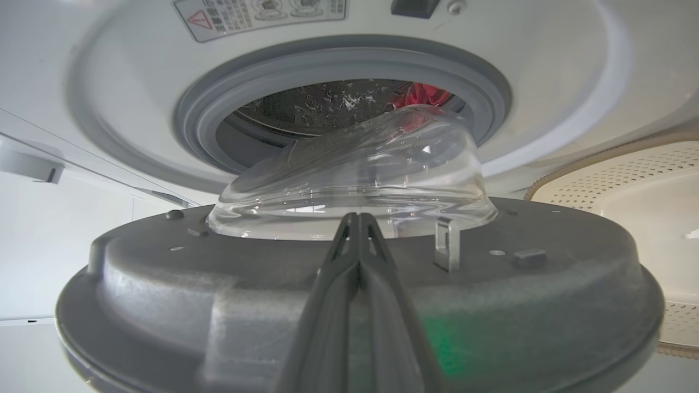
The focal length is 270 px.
**What's the range from the camera to the point at (515, 110)?**
I'd estimate 0.218 m.

**How far is the point at (492, 150) from where the picture was taken?**
Somewhere near 0.298 m.

**Is the separation between the point at (604, 196) and the camera under 0.14 m?**
no

**Find out if the point at (590, 185) is farther than 0.5 m from the camera**
no

